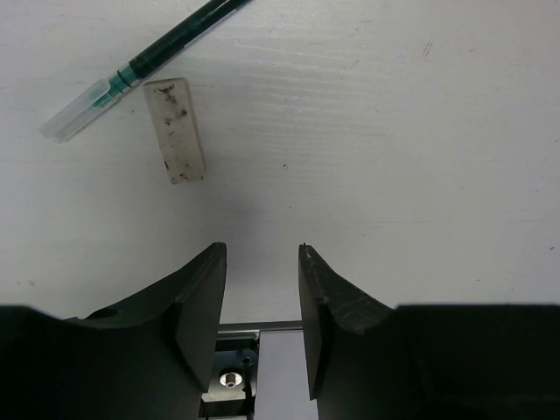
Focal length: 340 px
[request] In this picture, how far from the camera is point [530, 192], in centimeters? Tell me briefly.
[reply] 23.7 cm from the camera.
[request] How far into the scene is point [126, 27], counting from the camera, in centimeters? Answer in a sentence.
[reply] It's roughly 16.1 cm from the lens.
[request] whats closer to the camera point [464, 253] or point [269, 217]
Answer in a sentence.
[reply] Point [269, 217] is closer.
